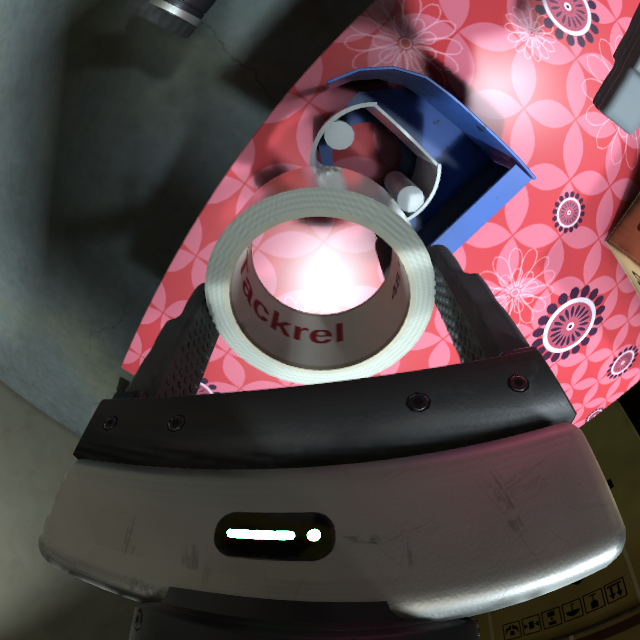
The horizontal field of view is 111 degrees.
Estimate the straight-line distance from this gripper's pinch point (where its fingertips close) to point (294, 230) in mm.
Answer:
104

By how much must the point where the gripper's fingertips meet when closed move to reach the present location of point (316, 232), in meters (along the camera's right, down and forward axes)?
(-0.003, -0.047, 0.090)

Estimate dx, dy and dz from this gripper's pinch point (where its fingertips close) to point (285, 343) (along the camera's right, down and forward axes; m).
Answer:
(-0.018, 0.030, 0.017)

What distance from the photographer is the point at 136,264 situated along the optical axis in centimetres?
108.4

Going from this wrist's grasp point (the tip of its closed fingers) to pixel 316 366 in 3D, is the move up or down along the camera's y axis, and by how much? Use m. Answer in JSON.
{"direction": "down", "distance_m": 0.041}

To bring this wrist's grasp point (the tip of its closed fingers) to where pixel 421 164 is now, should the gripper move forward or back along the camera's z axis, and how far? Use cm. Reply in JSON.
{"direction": "forward", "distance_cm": 4.1}

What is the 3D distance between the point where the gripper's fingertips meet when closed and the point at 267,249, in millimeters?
113

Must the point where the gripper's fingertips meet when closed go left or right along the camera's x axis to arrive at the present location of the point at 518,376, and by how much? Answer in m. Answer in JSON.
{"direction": "right", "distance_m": 0.039}

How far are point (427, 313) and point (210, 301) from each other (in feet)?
0.308

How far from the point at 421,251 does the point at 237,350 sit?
0.094 metres

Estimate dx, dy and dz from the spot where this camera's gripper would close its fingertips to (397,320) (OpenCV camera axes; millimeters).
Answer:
(36, 18, -2)

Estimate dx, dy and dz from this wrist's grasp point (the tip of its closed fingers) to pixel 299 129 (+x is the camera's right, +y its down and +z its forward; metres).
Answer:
(-0.014, -0.110, 0.045)

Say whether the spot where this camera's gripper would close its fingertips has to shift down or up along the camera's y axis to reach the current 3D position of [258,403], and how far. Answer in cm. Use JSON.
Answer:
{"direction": "down", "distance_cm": 3.5}

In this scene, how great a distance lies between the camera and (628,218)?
0.202 metres

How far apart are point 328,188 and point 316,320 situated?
96 millimetres

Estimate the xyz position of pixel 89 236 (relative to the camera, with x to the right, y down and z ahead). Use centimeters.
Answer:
(-86.5, -31.3, 101.0)

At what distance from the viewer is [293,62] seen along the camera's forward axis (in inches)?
27.97

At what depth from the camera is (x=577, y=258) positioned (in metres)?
0.241

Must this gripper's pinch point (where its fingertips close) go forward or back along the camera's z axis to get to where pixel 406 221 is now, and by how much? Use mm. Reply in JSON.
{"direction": "back", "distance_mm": 35}

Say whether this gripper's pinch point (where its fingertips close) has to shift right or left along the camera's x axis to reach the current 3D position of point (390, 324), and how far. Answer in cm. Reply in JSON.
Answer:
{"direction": "right", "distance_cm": 3.4}
